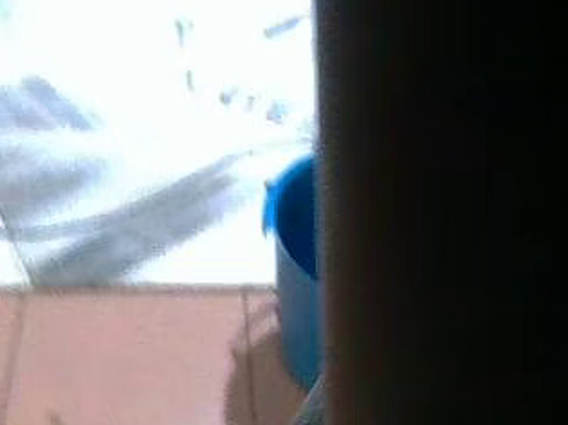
depth from camera for pixel (547,370)
Answer in centimeters. Just the number.
5.8
How far away from the viewer does pixel (161,231) sit? Answer in centimeters. Just the number.
110.0
what depth is pixel (127,161) at
Answer in centimeters. Just the number.
119.4
Estimate the distance between the camera and pixel (74,238). Answer in centimeters. Just the number.
107.5
How far does pixel (161,231) sit from pixel (74,238)? Answer in centimeters. Just the number.
11.6
Pixel (397,305) closer than pixel (199,278)? (Y/N)
Y.
